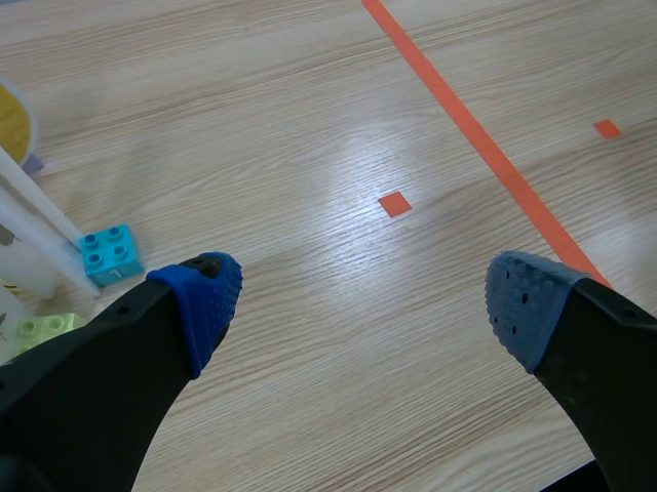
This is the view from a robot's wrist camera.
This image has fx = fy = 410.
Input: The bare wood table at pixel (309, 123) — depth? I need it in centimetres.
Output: 35.6 centimetres.
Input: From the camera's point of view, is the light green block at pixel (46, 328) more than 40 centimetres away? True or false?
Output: False.
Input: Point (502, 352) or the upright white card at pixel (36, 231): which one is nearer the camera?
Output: The upright white card at pixel (36, 231).
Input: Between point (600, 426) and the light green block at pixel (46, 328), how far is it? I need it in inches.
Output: 10.9 inches.
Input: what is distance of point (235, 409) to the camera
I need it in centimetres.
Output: 24.5 centimetres.
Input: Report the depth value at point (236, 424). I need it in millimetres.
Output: 241 millimetres.
